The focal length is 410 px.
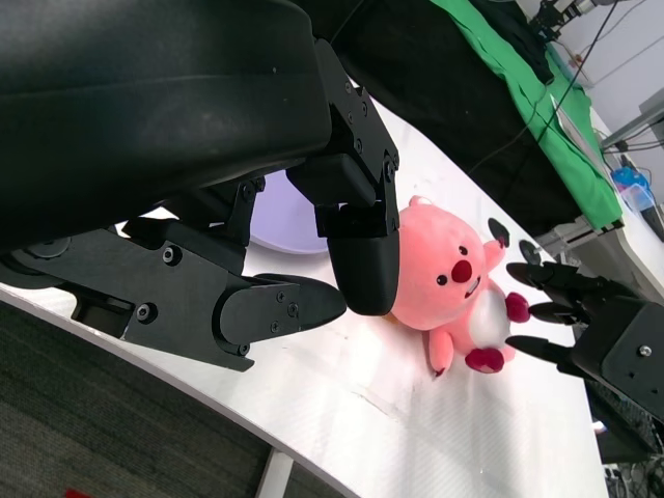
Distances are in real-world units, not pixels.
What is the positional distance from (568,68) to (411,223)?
5.267ft

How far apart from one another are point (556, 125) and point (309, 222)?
0.894 m

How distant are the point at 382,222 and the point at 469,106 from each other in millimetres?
989

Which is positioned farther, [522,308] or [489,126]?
[489,126]

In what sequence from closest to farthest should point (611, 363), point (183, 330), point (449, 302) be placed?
point (183, 330) < point (611, 363) < point (449, 302)

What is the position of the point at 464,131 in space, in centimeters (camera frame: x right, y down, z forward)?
(32.6, -30.3, 105.5)

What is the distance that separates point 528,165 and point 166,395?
106.1cm

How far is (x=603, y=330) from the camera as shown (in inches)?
11.45

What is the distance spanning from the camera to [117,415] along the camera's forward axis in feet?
2.859

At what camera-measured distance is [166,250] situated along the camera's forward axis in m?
0.093

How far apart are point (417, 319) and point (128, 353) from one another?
245mm

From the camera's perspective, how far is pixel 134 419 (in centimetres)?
88.8

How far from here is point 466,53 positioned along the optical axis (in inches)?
37.61

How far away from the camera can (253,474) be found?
988 mm

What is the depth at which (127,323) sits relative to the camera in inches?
3.33

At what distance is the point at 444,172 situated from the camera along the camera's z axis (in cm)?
69.3

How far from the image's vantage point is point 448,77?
0.986 m

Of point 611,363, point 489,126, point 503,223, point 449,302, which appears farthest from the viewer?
point 489,126

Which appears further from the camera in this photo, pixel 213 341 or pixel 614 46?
pixel 614 46

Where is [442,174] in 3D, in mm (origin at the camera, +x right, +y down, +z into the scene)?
(175, -124, 688)

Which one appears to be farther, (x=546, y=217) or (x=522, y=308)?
(x=546, y=217)

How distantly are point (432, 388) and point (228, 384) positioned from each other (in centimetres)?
22.2

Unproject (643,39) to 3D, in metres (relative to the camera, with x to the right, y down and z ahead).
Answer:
(1.304, -0.892, 1.736)
